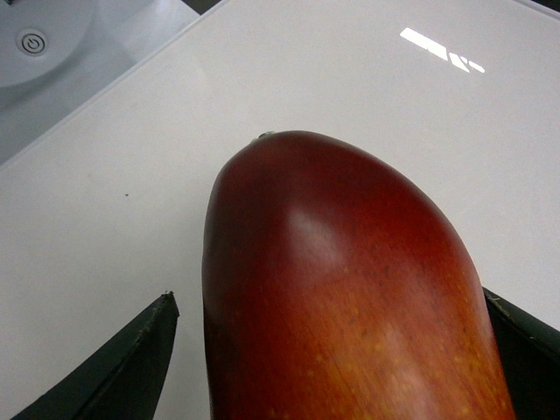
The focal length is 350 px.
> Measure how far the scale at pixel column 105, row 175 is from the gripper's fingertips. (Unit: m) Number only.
0.104
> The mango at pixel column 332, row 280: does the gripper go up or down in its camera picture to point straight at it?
up
